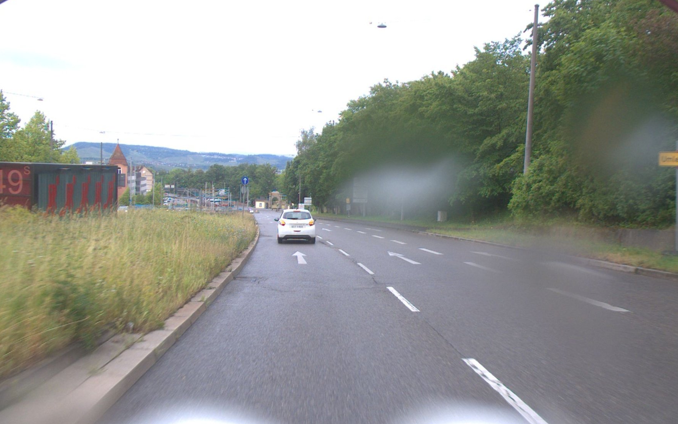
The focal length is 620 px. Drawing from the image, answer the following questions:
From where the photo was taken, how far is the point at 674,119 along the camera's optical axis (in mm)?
19495

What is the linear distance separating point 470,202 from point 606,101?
23.2 m

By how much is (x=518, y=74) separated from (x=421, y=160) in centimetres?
920

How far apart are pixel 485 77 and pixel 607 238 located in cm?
2200

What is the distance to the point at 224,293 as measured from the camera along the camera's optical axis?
11389 mm

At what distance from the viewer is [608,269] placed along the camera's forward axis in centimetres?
1661

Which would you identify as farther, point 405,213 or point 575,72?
point 405,213

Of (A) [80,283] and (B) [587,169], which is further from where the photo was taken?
(B) [587,169]

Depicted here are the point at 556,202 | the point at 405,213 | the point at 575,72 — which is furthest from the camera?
the point at 405,213

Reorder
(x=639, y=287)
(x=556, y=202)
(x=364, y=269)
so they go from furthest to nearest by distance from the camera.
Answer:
(x=556, y=202)
(x=364, y=269)
(x=639, y=287)

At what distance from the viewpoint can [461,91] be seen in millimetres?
42369

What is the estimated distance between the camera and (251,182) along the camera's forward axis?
154 ft

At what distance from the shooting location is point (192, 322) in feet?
26.1

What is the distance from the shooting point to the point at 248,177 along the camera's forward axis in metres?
47.1

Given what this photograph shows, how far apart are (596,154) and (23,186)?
71.0ft

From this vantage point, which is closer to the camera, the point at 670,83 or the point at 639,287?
the point at 639,287

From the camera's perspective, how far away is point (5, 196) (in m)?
23.7

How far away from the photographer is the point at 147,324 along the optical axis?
7082 mm

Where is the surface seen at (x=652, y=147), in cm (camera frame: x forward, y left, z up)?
(2023, -1022, 201)

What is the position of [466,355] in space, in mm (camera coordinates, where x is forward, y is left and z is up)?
(6780, -1395, -1497)

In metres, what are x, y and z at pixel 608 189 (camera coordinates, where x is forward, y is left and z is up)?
(20.70, -8.98, 0.71)

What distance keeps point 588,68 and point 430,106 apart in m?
27.9

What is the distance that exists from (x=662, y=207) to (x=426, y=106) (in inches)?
1222
